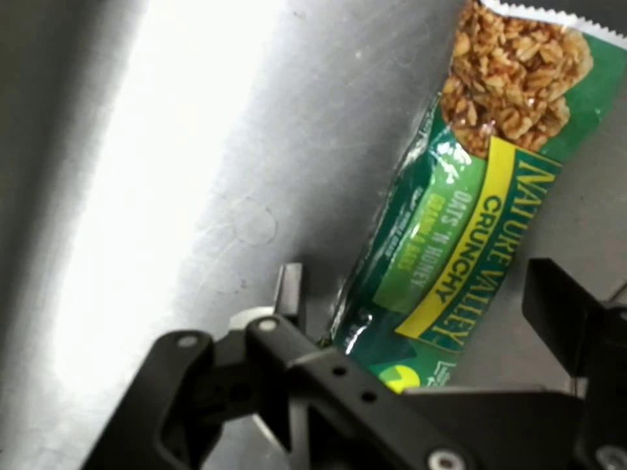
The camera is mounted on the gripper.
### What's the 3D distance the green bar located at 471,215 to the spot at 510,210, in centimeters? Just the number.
1.2

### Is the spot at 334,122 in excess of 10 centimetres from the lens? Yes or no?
Yes

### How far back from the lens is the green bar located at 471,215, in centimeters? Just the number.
13.6

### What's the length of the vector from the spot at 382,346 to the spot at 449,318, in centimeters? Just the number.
2.3

